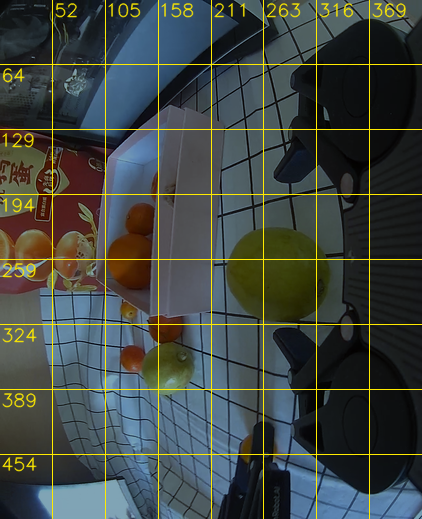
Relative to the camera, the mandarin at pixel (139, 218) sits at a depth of 30.9 cm.
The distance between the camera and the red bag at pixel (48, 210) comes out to 29.7 cm.
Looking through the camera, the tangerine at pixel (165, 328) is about 26.4 cm away.
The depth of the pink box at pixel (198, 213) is 22.5 cm.
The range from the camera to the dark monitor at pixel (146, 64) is 21.6 cm.
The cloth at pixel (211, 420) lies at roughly 24.3 cm from the camera.
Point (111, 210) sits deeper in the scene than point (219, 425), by 11.7 cm.
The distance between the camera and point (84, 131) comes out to 34.3 cm.
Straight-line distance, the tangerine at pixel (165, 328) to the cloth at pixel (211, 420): 12.9 cm.
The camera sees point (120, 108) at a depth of 30.0 cm.
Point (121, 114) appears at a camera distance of 31.6 cm.
